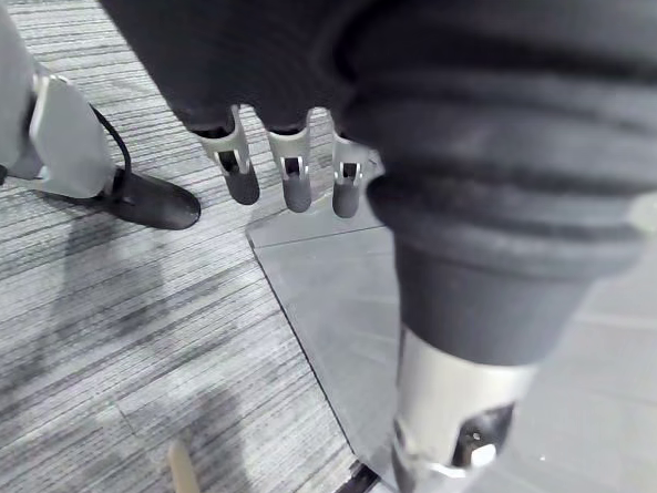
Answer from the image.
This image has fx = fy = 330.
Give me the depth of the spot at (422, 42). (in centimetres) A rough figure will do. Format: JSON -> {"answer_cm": 5}
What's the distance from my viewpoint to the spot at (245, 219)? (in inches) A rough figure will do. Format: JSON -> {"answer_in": 23}
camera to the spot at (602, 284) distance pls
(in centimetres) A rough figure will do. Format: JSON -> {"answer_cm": 14}
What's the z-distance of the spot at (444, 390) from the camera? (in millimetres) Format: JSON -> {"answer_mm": 71}
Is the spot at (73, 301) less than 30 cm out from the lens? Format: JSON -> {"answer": false}
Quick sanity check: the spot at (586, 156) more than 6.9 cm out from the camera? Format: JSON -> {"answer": false}
